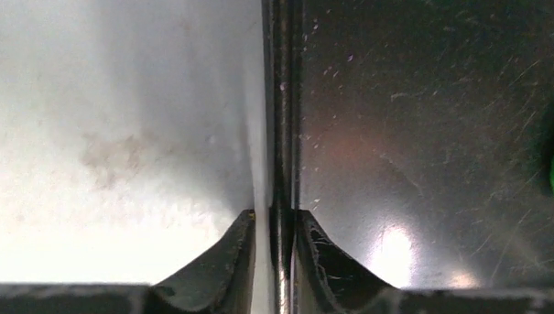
- What is the depth value of the point at (297, 219)?
- 6 in
- depth from camera for the point at (186, 90)
- 5 in
- How far is the point at (279, 129) located from the point at (184, 209)?
- 2 in
- Depth estimate for the point at (279, 129), please.
- 5 in
- Would the point at (215, 18) be more than 3 in from the camera in this shot? (yes/no)
- yes
